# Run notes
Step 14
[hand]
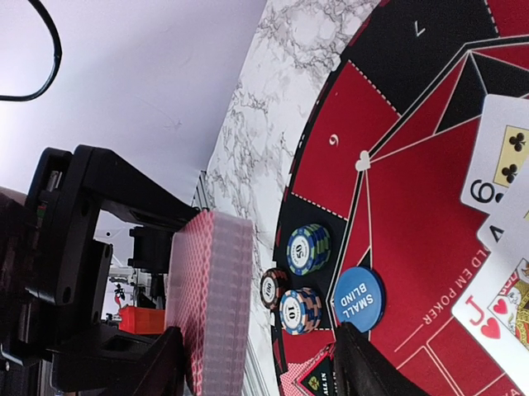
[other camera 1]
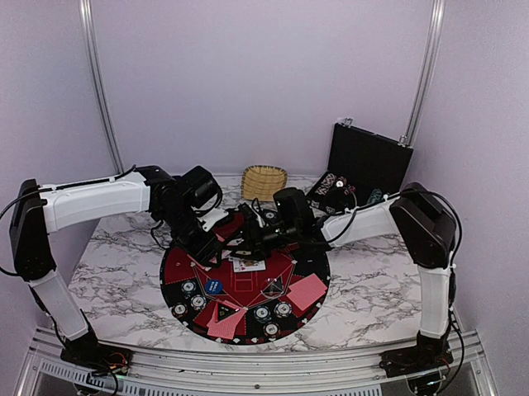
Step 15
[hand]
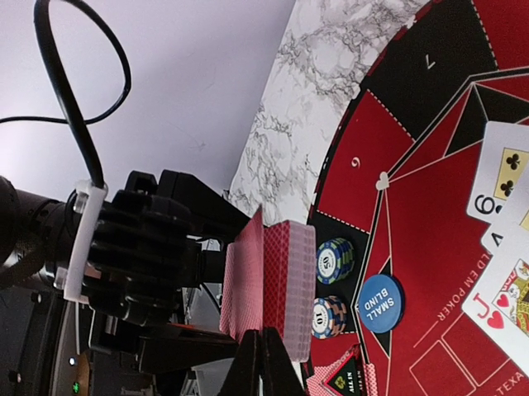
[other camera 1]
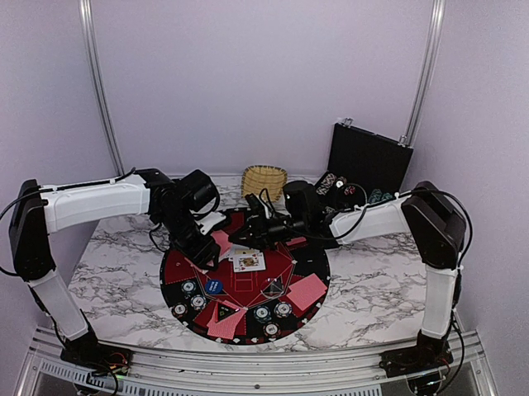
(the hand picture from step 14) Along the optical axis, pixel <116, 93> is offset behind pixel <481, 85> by 38.1 centimetres.
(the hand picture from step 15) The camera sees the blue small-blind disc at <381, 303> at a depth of 20.0 centimetres.
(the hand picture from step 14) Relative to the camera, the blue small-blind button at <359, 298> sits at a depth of 18.2 centimetres.
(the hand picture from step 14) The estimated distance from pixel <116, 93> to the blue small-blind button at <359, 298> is 54.9 centimetres.
